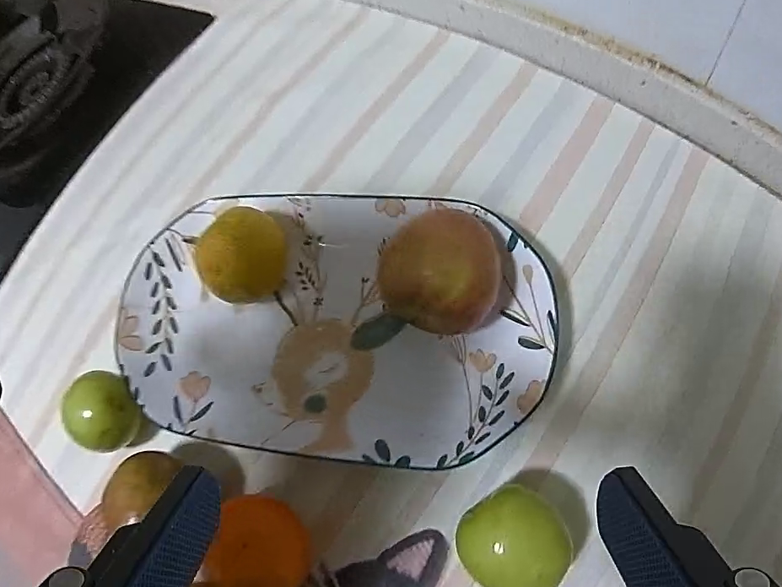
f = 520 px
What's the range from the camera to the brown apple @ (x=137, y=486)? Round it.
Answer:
Roughly 25 cm
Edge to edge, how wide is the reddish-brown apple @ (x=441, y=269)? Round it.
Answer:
Roughly 7 cm
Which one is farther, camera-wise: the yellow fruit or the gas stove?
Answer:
The gas stove
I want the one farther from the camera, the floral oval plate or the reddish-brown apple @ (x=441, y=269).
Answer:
The floral oval plate
